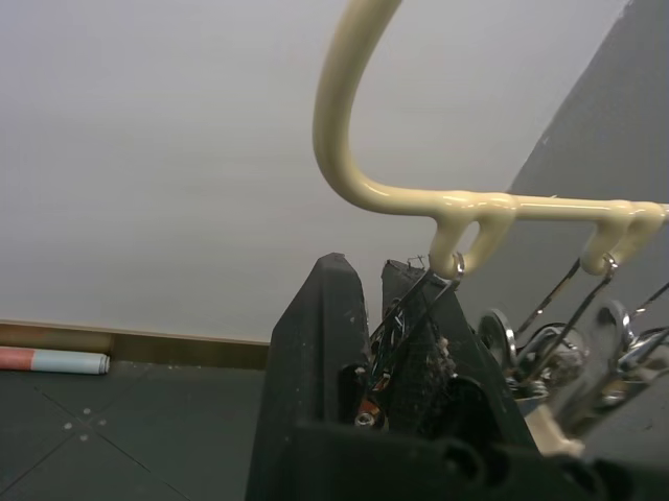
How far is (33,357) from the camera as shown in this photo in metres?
0.829

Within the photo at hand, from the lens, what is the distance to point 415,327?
7.6cm

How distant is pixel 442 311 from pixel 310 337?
2.5 centimetres

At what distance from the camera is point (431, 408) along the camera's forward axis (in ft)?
0.220

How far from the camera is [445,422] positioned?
0.218 feet

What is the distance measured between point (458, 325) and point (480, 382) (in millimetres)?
12

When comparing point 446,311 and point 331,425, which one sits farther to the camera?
point 446,311

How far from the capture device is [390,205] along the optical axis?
0.079 meters

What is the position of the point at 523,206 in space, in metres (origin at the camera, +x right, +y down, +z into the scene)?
(0.039, -0.010, 0.085)

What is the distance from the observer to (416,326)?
76 millimetres

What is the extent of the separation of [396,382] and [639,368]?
0.460ft

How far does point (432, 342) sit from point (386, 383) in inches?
0.59

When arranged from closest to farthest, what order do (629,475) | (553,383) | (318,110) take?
(629,475) → (318,110) → (553,383)

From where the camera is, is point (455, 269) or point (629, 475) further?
point (455, 269)

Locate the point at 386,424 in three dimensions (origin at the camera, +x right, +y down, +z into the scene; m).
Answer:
(0.009, 0.032, 0.076)

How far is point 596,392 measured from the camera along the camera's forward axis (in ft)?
0.547

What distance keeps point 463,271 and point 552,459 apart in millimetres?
43

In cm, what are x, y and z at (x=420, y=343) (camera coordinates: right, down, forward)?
(1.5, 1.6, 7.3)

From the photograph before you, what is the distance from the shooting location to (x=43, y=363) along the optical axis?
834 mm

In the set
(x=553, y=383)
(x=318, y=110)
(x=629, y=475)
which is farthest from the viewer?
(x=553, y=383)

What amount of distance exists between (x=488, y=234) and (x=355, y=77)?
0.137 ft

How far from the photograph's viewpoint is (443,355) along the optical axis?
68 millimetres

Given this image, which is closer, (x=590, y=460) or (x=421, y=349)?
(x=590, y=460)
